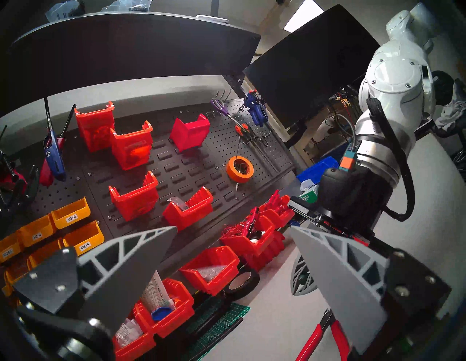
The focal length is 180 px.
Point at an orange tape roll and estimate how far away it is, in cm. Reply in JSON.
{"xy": [238, 177], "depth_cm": 70.8}
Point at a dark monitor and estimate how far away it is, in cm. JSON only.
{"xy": [327, 54], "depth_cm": 69.2}
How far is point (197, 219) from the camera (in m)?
0.456
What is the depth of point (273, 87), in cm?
78.8
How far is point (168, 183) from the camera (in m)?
0.604
